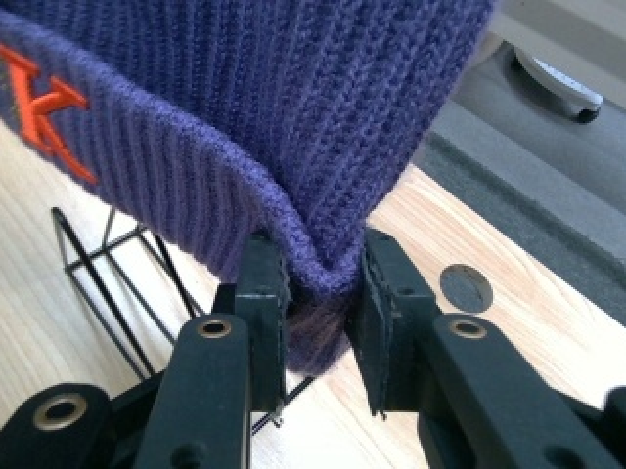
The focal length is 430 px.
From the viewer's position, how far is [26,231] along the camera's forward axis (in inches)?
13.24

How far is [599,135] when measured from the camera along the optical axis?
153.3 centimetres

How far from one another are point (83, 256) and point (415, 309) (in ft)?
1.084

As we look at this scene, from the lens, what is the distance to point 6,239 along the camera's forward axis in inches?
12.96

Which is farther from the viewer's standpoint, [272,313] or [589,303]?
[589,303]

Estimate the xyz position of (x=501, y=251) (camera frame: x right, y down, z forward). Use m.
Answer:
(0.180, 0.016, 0.420)

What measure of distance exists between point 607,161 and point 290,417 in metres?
1.565

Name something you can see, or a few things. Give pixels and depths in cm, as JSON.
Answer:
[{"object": "brim", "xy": [163, 147], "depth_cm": 9.0}, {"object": "stand", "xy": [114, 284], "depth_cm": 32.6}]

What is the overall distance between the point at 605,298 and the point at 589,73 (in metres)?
0.573

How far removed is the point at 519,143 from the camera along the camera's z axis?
143.9 cm

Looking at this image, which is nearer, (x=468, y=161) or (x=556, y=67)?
(x=556, y=67)

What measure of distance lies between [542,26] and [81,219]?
122.7 cm

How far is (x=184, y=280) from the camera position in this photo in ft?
1.112

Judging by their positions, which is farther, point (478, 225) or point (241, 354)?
point (478, 225)

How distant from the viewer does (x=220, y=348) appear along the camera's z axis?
60mm

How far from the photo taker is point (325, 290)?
0.083 m

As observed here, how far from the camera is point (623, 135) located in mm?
1558

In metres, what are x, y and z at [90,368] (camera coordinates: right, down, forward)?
(-0.157, 0.095, 0.288)
